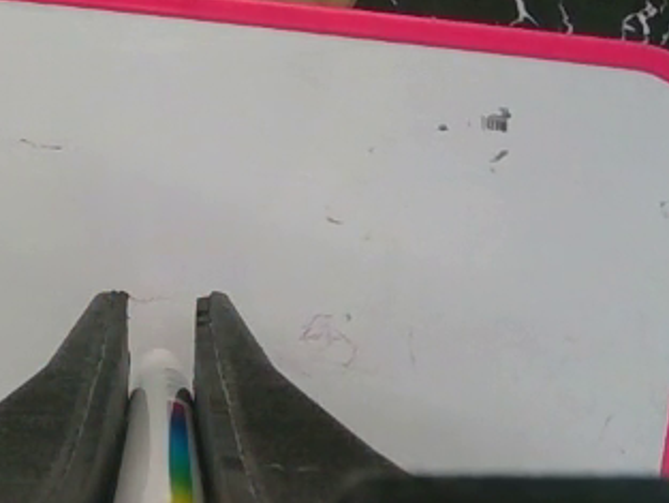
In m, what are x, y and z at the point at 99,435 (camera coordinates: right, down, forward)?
(-0.023, 0.018, 0.090)

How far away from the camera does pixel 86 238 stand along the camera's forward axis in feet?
0.623

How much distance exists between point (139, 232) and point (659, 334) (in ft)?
0.376

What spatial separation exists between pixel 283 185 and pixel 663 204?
0.082m

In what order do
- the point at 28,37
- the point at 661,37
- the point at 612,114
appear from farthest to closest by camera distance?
the point at 661,37 → the point at 612,114 → the point at 28,37

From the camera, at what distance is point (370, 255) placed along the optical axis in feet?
0.664

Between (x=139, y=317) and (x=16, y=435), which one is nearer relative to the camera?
(x=16, y=435)

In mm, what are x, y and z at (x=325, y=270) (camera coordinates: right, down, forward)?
(-3, 4, 201)

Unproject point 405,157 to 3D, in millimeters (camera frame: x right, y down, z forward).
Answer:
(14, -20, 201)

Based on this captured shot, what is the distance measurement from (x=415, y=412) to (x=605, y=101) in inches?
3.05

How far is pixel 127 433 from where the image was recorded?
0.112m

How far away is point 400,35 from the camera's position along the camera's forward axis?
0.647ft

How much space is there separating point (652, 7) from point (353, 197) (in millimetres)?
287

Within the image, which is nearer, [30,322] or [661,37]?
[30,322]

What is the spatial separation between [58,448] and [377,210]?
0.127 metres

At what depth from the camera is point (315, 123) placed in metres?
0.196

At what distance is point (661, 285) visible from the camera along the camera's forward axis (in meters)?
0.215

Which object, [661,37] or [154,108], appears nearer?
[154,108]

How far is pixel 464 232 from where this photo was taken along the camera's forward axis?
8.09 inches

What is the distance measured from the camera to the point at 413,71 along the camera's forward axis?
19.9 centimetres

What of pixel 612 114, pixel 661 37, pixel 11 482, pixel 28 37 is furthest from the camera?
pixel 661 37

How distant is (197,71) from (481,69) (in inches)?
2.36

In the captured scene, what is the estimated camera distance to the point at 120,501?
9.5cm
